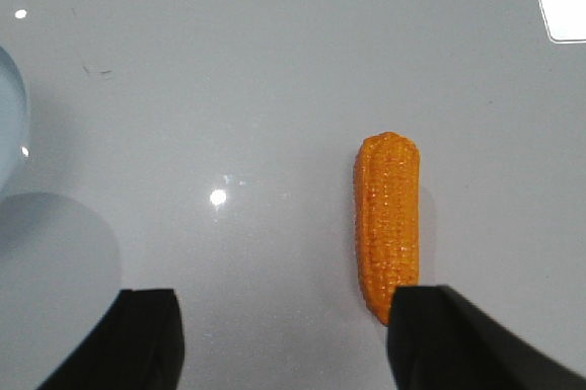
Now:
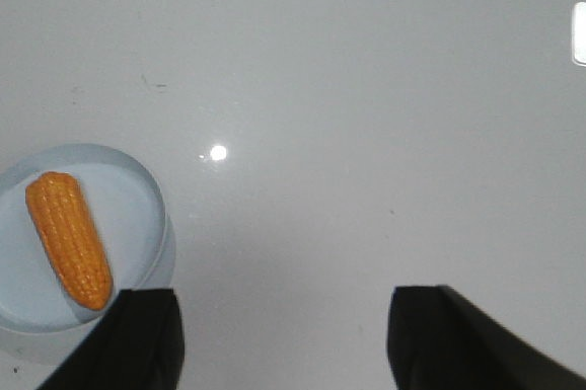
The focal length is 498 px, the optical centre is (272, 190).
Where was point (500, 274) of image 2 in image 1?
[531, 189]
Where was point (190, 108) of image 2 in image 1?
[142, 89]
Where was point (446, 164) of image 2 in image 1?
[440, 87]
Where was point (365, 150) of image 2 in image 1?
[344, 91]
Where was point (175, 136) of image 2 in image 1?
[129, 119]
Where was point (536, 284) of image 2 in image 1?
[578, 191]
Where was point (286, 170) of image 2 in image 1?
[259, 130]
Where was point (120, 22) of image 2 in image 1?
[56, 22]
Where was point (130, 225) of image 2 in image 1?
[88, 222]
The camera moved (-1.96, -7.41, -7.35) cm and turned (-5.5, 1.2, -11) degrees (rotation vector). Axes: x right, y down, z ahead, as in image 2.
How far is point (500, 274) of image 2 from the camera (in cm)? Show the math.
Match in image 1: (531, 189)
Lens distortion: small
Corrected for the turn = (531, 189) rotated by (5.5, -1.2, 11) degrees = (518, 190)
Shift in y = 190 - 274 = -84 px
Pixels from centre = 190 - 190 = 0 px
Depth = (focal length * move down - pixels from centre * move ahead) / shift = (498 * (-7.41) - 0 * (-7.35)) / (-84) = (-3690.18 - 0) / (-84) = -3690.18 / (-84) = 43.9 cm
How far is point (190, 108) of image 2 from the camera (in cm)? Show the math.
Match in image 1: (142, 89)
Lens distortion: small
Corrected for the turn = (142, 89) rotated by (5.5, -1.2, 11) degrees = (154, 13)
Shift in y = 13 - 108 = -95 px
Pixels from centre = 13 - 190 = -177 px
Depth = (focal length * move down - pixels from centre * move ahead) / shift = (498 * (-7.41) - (-177) * (-7.35)) / (-95) = (-3690.18 - 1300.95) / (-95) = -4991.13 / (-95) = 52.5 cm
